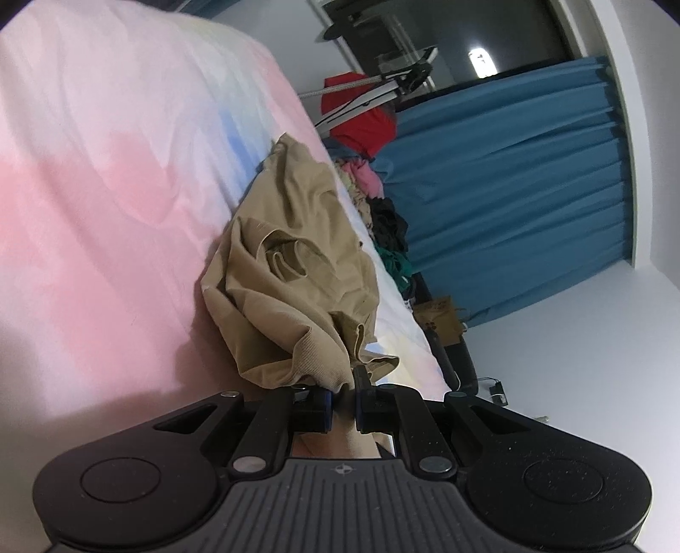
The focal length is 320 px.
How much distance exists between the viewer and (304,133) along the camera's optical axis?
1.842ft

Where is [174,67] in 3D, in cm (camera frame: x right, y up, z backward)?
(-17.1, 22.7, -22.1)

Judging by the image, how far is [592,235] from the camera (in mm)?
1721

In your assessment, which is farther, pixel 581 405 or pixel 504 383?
pixel 504 383

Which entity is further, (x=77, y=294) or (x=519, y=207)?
(x=519, y=207)

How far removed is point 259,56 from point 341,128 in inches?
33.11

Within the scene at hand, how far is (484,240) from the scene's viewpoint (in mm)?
1807

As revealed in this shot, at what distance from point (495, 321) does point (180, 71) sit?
2364mm

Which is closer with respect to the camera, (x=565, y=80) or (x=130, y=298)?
(x=130, y=298)

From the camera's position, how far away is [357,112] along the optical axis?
1.17 m

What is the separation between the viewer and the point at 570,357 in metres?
1.64

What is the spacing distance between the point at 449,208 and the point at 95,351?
6.130 ft

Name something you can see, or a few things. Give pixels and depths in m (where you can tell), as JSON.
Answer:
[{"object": "red garment", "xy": [364, 118], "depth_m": 1.205}, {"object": "blue curtain", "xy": [531, 179], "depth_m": 1.564}, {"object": "crumpled tan garment", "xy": [289, 264]}]

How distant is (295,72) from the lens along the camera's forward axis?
1.34 meters

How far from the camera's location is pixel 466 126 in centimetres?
141.3

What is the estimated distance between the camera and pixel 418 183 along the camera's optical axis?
1665 mm

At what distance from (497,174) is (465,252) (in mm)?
529

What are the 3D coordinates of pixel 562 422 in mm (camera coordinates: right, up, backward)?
(1274, -749, -1406)
